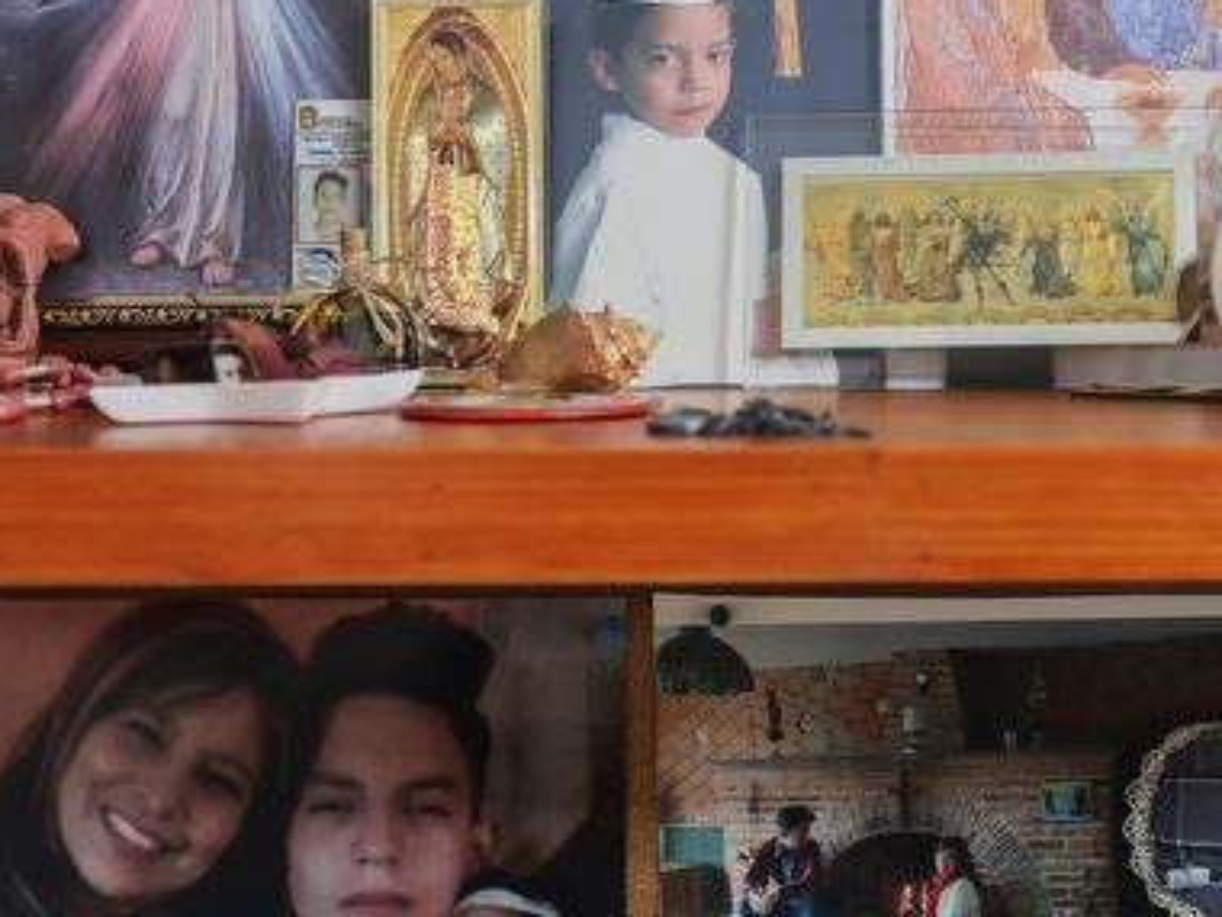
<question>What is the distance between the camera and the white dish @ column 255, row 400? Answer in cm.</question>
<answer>84.5 cm</answer>
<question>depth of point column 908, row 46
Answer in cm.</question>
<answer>97.5 cm</answer>
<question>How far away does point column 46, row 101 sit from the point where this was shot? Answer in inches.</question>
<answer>38.1 in</answer>
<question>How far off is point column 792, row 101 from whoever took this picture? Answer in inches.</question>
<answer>38.3 in</answer>
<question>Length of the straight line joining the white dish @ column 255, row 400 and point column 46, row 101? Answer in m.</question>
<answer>0.207 m</answer>
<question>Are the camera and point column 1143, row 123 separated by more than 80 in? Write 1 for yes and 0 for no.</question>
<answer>0</answer>
